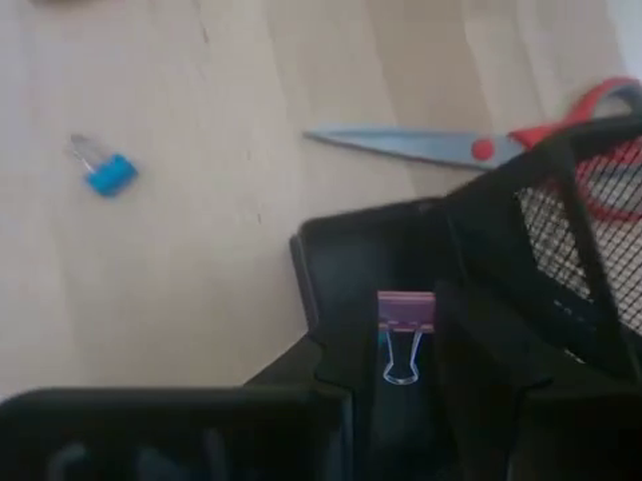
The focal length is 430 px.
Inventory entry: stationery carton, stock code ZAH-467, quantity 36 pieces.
**the depth at the scissors at (522, 134)?**
about 200 millimetres

**Estimate the distance that separates the pink binder clip at (404, 321) and the spot at pixel (42, 66).**
about 169 millimetres

**The spot at pixel (490, 436) is it farther from camera than the spot at pixel (138, 202)?**
no

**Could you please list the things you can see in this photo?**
I can see a pair of scissors, two binder clips, a black mesh holder and a light wooden surface, with dark gripper parts at the bottom edge.

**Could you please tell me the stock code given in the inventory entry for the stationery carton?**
The stock code for the stationery carton is ZAH-467.

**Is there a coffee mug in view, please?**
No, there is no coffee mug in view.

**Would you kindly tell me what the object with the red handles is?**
It is a pair of scissors.

